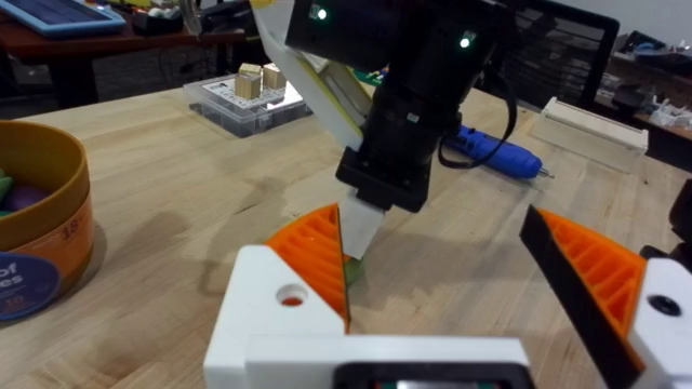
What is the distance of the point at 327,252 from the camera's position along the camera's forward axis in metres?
0.131

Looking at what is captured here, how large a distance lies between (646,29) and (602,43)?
1.104 m

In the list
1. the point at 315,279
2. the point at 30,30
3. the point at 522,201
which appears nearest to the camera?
the point at 315,279

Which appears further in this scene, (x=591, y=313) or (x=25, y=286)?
(x=25, y=286)

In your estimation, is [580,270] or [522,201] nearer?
[580,270]

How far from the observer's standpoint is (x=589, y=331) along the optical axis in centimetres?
12.3

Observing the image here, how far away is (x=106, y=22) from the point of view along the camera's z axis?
119.5 centimetres

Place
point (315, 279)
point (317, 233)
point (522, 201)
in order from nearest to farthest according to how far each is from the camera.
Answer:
point (315, 279)
point (317, 233)
point (522, 201)

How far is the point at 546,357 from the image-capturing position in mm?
347

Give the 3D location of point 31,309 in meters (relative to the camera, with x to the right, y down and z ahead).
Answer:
(-0.228, 0.081, 0.288)

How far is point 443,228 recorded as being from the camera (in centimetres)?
47.5

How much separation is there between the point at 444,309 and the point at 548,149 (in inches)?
20.18

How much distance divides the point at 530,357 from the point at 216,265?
0.291m

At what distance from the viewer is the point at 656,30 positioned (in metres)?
2.226

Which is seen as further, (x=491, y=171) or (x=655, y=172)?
(x=655, y=172)

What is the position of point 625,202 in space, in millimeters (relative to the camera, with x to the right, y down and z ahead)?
(446, 6, 621)

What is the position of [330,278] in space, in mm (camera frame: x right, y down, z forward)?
(-4, 24, 118)

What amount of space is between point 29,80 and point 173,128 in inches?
89.36

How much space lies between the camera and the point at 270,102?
0.603 metres

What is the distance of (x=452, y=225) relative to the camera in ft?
1.590

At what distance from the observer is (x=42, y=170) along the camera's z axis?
0.342 metres

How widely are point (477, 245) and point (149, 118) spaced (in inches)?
18.72

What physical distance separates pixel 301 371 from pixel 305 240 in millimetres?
56
